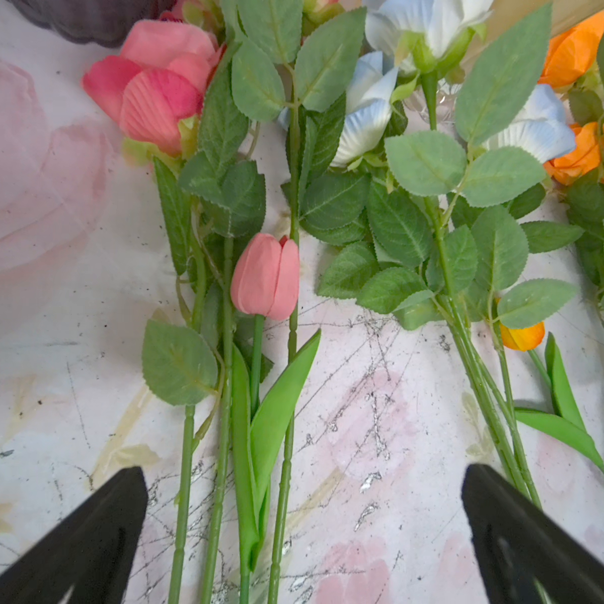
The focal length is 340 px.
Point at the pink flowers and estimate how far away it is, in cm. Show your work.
Pixel: (267, 278)
Edges: (235, 269), (299, 282)
Apparent span = sqrt((299 - 235)^2 + (282 - 269)^2) = 65 px
Real span: about 3.5 cm
Distance = focal length * real span / apparent span = 340 * 3.5 / 65 = 18.3 cm
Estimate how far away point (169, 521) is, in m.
0.179
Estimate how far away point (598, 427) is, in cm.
33.0
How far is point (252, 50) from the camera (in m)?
0.171
